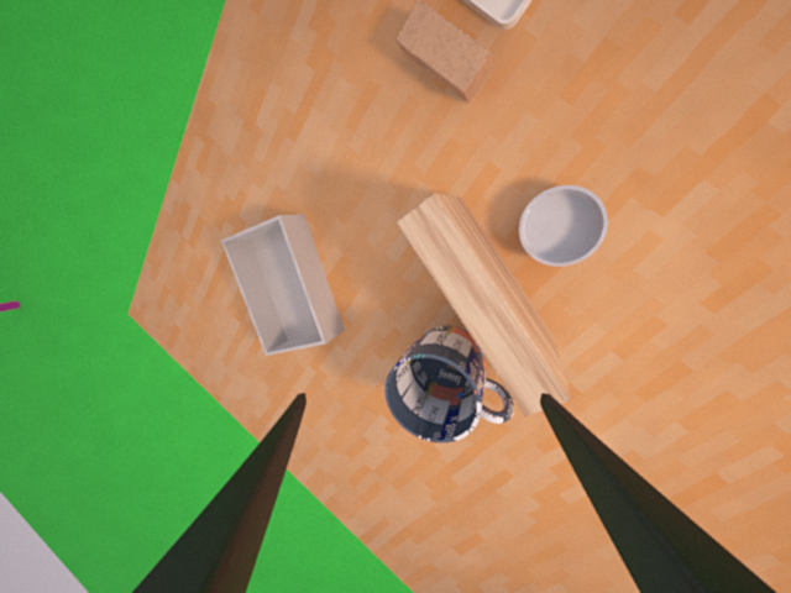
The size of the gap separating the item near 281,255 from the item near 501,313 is 14.7 cm.
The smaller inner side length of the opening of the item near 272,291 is 8.4 cm.
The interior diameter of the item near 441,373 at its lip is 8.0 cm.
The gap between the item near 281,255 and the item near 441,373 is 9.0 cm.
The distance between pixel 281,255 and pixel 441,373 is 24.0 cm.
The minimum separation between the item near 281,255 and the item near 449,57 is 18.9 cm.
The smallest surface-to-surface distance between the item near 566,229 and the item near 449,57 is 10.3 cm.
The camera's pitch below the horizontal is 65 degrees.
